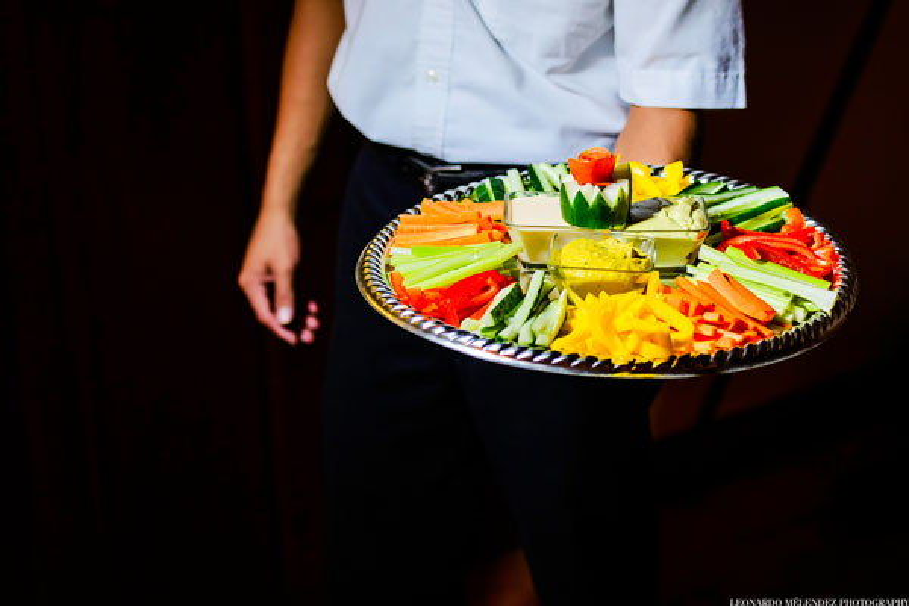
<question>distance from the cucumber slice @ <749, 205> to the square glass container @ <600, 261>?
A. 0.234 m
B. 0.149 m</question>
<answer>A. 0.234 m</answer>
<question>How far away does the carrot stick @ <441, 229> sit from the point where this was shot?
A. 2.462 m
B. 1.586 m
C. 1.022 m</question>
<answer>C. 1.022 m</answer>
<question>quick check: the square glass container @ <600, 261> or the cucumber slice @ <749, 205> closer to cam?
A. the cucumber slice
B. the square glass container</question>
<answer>B. the square glass container</answer>
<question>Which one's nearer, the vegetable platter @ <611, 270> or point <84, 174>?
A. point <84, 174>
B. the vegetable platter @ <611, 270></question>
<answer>B. the vegetable platter @ <611, 270></answer>
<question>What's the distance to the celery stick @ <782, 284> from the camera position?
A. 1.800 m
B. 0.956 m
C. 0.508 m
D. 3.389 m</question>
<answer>B. 0.956 m</answer>
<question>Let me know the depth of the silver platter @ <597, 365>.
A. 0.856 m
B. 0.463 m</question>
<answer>A. 0.856 m</answer>
